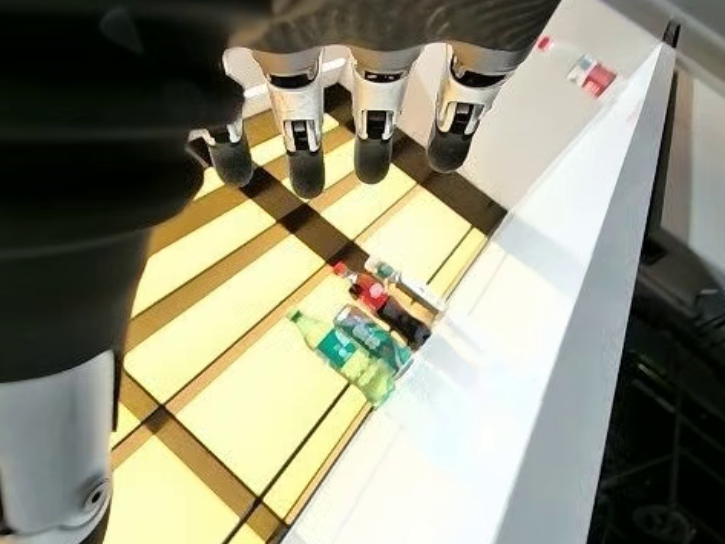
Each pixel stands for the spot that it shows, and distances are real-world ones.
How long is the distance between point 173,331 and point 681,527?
0.76 metres

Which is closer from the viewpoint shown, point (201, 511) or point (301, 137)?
point (301, 137)

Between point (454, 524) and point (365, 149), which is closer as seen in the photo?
point (365, 149)

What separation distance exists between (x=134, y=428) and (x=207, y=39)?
2.587ft

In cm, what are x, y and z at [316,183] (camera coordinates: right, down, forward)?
(-1.9, -3.5, 19.3)

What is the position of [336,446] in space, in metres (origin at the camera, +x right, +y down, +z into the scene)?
(-0.045, 0.302, 0.818)

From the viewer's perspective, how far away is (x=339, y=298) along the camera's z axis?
3.332 ft

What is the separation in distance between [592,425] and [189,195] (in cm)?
24.3

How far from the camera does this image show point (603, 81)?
1186 millimetres

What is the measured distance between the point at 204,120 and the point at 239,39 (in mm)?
14

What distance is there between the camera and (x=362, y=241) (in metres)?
1.24

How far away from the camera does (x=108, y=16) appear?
0.164ft

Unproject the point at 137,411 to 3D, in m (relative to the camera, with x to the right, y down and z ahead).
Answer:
(-0.363, 0.225, 0.733)

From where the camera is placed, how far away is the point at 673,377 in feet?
1.67

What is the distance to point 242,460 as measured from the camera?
743 mm

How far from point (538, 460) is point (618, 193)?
1.130ft

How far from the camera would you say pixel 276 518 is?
710 mm

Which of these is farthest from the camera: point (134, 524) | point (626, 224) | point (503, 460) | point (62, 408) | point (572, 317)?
point (134, 524)

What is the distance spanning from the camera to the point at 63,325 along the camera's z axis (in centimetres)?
5.7

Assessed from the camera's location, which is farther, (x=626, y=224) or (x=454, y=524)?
(x=626, y=224)

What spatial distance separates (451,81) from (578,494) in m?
0.18

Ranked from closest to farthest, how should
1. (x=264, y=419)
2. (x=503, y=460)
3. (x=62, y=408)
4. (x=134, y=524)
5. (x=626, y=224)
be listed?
1. (x=62, y=408)
2. (x=503, y=460)
3. (x=626, y=224)
4. (x=134, y=524)
5. (x=264, y=419)

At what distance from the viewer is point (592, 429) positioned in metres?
0.25
